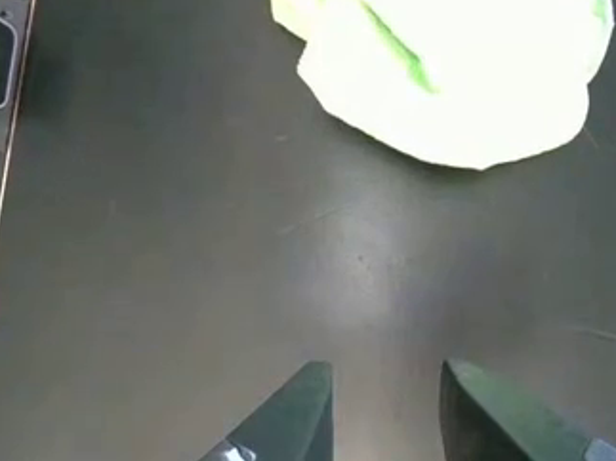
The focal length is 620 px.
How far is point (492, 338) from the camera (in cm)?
28.6
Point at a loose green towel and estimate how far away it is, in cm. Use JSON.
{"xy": [441, 44], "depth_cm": 24.2}
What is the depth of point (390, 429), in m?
0.292
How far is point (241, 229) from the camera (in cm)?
30.2
